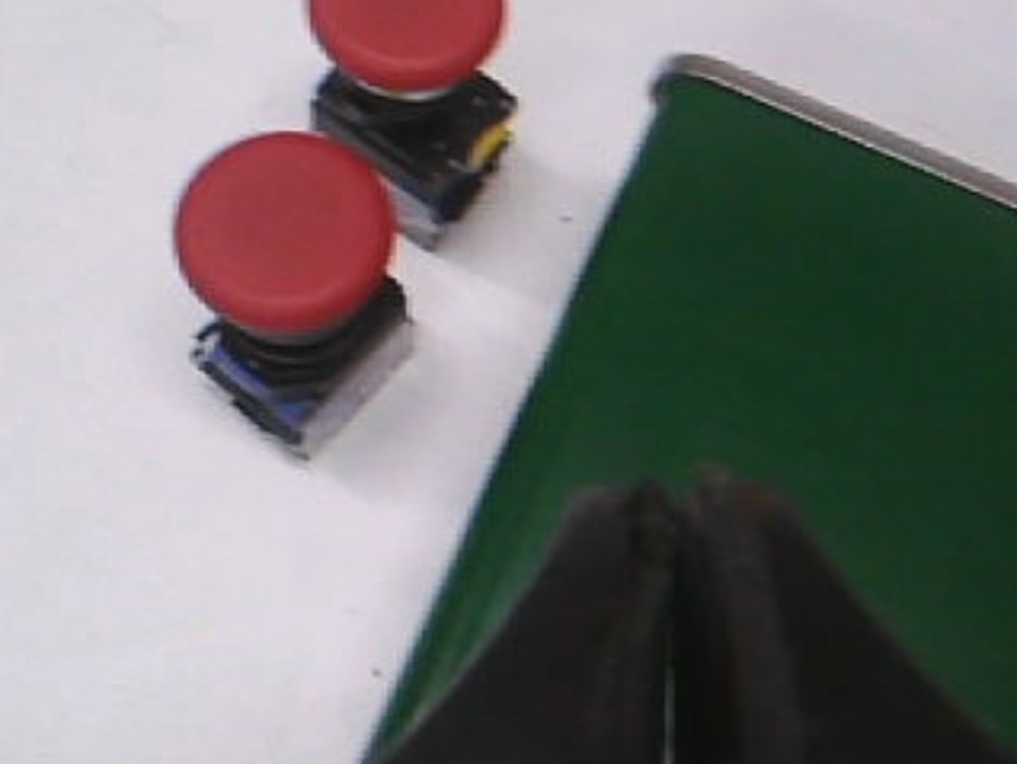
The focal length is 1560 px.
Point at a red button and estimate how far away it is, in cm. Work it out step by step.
Position in the image: (286, 222)
Edges: (211, 306), (360, 157)
Size in the image = sqrt((360 - 211)**2 + (306 - 157)**2) = 211 px
True size ~ 3.7 cm
Distance = focal length * true size / size in the image = 1560 * 3.7 / 211 = 27.4 cm
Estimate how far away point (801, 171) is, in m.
0.303
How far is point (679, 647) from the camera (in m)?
0.110
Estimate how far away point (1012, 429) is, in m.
0.287
